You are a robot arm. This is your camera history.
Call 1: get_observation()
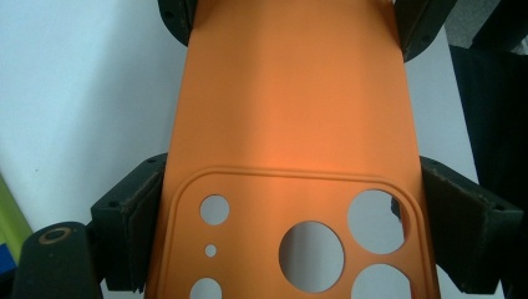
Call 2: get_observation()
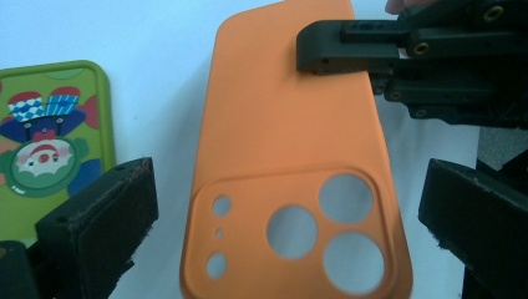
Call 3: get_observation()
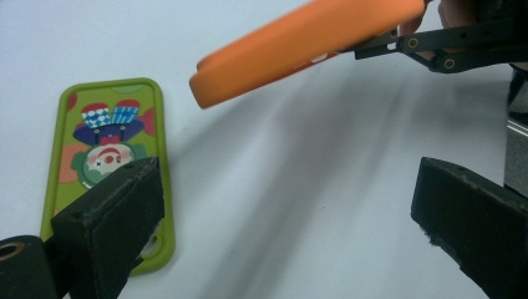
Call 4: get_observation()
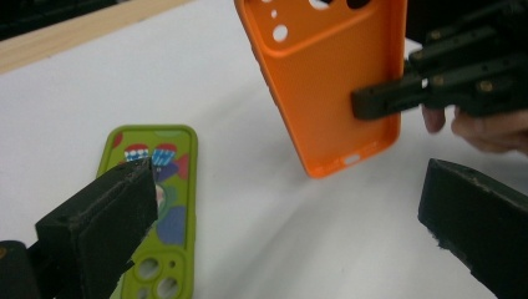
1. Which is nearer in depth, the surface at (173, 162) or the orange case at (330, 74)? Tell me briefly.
Should be the orange case at (330, 74).
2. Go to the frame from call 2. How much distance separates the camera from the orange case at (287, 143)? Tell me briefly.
The depth is 11.9 cm.
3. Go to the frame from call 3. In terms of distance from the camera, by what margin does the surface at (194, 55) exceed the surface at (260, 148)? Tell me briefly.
I'd say 4.4 cm.
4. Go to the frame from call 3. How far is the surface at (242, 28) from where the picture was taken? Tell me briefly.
29.3 cm or so.
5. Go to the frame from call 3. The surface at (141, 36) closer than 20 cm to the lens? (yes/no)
no
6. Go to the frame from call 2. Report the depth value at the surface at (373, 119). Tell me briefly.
That's 11.5 cm.
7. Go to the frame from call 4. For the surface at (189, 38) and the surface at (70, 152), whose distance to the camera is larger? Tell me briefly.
Probably the surface at (189, 38).
